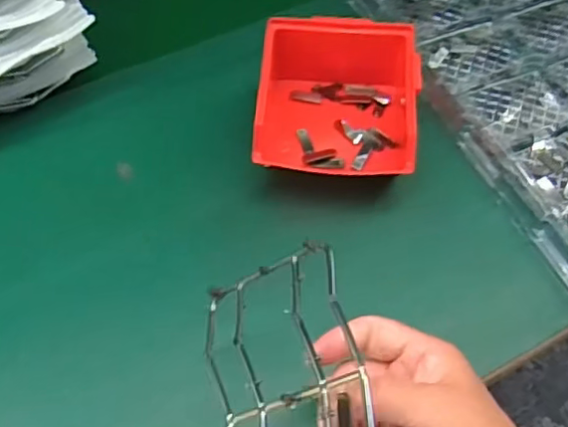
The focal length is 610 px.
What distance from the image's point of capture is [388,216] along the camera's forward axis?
483 millimetres

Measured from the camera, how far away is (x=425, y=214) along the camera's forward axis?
0.481m

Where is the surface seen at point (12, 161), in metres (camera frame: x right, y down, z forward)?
(-0.226, -0.043, 0.505)

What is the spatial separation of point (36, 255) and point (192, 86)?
21.0cm

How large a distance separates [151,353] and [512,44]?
1.387 feet

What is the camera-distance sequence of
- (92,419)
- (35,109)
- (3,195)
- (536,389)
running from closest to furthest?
(92,419), (3,195), (35,109), (536,389)

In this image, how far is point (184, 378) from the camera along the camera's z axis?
410 millimetres

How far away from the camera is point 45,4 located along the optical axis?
0.464 meters

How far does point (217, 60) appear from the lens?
59.1cm

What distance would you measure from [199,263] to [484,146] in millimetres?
253

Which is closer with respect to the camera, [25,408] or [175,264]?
[25,408]

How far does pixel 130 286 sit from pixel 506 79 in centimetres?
36.9

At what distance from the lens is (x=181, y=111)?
0.540 metres

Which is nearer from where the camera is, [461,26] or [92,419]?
[92,419]

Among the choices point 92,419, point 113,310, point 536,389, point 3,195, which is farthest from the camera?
point 536,389

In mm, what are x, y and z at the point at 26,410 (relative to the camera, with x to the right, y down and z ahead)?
(-171, 131, 404)

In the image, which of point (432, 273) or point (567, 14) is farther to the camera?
point (567, 14)

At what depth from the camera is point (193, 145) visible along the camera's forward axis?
51.4 cm

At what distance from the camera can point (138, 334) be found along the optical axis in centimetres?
42.9

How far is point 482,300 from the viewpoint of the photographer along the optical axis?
44.3 cm

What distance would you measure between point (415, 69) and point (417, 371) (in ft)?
0.798

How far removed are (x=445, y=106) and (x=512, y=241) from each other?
13.4 cm

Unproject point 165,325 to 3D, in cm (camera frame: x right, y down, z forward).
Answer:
(-8.4, 8.0, 43.2)
